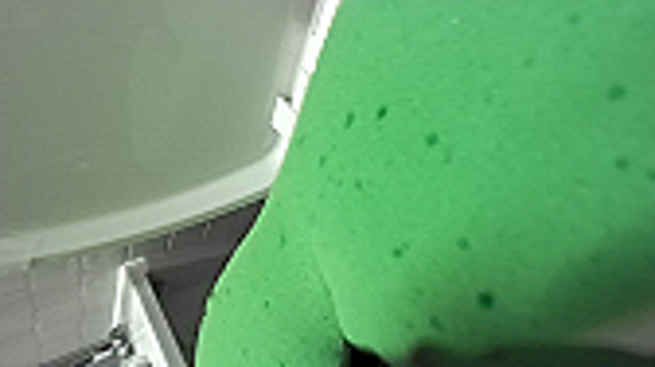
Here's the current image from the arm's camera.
Checking: how far is the white lid located at 138,119 from my camera right now? Tell me briefly. -> The white lid located at 138,119 sits about 15.7 cm away.
the depth at the spot at pixel 40,56? Tell me briefly. -> Close to 12.8 cm.
How far away from the viewer does the spot at pixel 142,216 sit? Tell me briefly. -> The spot at pixel 142,216 sits about 17.7 cm away.
how far away is the spot at pixel 185,240 from the camera in this shot
Tell me briefly. -> That's 73.4 cm.
Please identify which of the spot at pixel 189,33 and the spot at pixel 48,329 is nearest the camera. Tell me briefly. -> That would be the spot at pixel 189,33.
Where along the depth axis is the spot at pixel 251,169, counting from the camera? Tell me briefly. -> Close to 19.5 cm.
